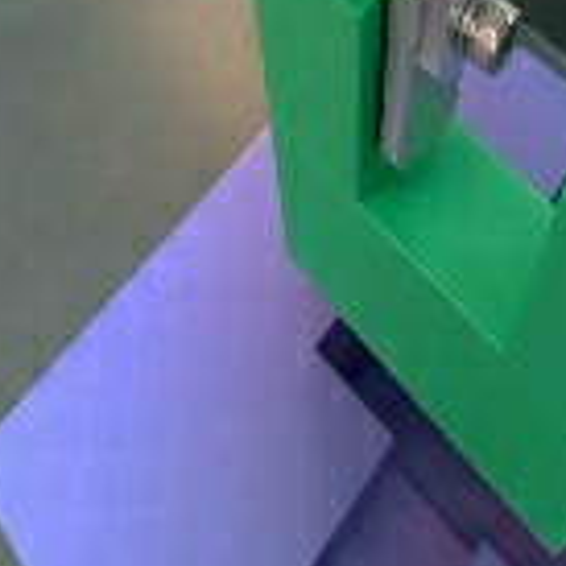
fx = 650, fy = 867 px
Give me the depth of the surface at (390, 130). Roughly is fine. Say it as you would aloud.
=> thirteen centimetres
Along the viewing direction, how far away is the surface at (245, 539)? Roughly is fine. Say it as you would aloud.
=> twenty centimetres
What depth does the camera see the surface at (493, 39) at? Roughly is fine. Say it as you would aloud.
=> eleven centimetres
